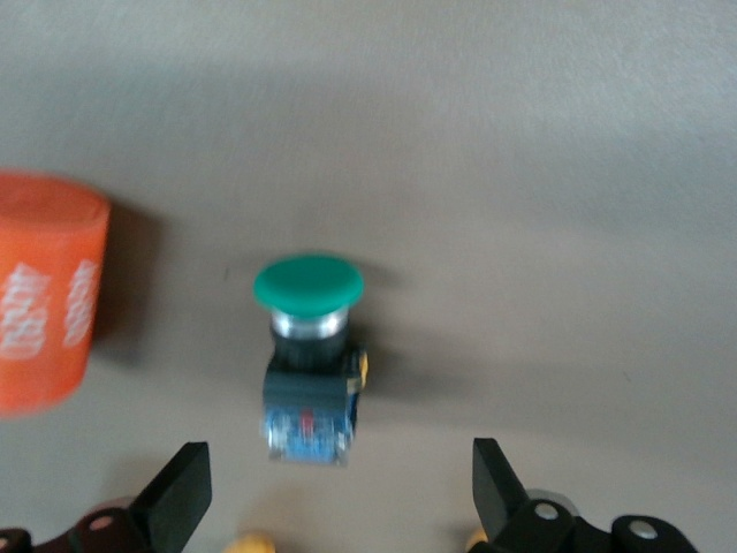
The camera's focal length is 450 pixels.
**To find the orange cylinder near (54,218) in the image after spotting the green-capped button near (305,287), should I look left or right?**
left

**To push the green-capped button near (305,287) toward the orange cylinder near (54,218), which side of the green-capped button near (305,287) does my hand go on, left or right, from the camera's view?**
right

